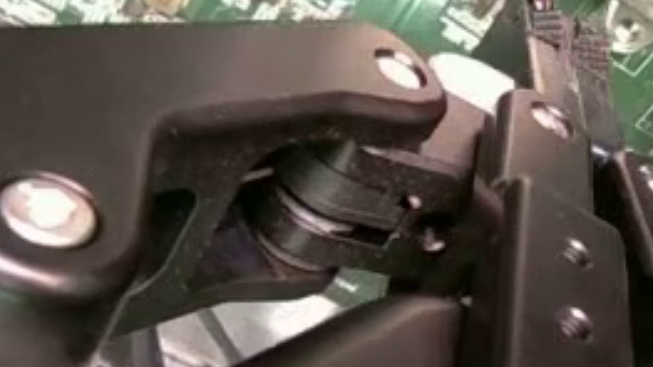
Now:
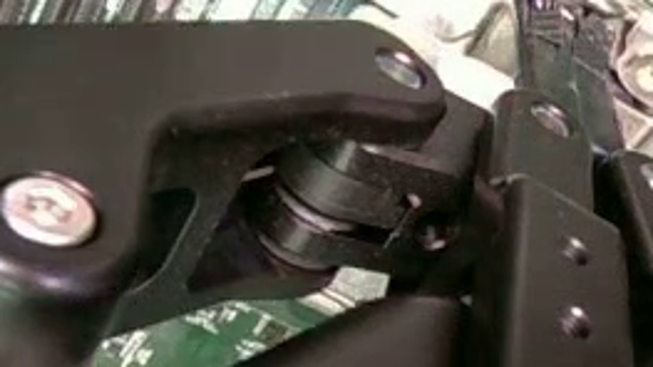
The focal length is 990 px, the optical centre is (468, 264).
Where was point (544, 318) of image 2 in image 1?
on the gripper
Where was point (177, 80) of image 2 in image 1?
on the gripper
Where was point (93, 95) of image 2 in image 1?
on the gripper
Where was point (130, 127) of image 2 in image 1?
on the gripper
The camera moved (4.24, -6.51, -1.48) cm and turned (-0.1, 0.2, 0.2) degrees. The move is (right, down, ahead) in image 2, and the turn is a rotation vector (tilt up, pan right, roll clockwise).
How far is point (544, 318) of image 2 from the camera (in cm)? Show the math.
Same point in image 1: it moves with the camera, so can't triangulate
Estimated depth ≈ 8.8 cm
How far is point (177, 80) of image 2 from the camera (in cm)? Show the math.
Same point in image 1: it moves with the camera, so can't triangulate
Estimated depth ≈ 9.5 cm
